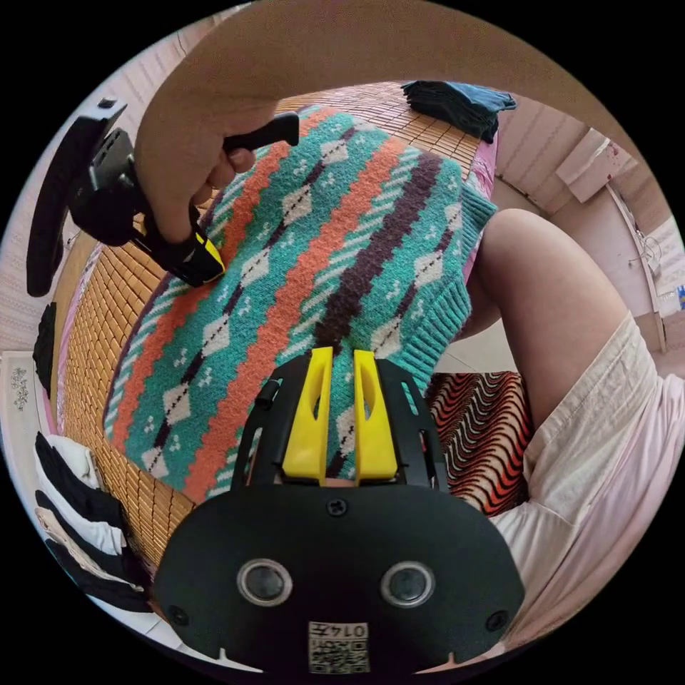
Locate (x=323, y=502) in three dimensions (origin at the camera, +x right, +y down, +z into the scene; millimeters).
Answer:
(-6, 44, 47)

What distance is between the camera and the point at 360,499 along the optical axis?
0.159 feet

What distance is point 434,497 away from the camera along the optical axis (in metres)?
0.048

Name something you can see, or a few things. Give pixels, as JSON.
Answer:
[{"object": "bamboo mat", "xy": [100, 300]}, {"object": "folded sweater", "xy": [307, 236]}, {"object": "dark blue folded cloth", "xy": [457, 103]}, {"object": "bare leg", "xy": [549, 286]}]

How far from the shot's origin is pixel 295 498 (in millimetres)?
48

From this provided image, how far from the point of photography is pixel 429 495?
4.8 centimetres

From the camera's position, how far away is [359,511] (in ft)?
0.150

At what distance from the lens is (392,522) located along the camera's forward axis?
43 millimetres

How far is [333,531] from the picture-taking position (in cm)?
4.1

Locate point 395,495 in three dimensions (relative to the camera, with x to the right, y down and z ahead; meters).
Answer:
(0.015, 0.043, 0.049)

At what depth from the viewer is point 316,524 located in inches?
1.66
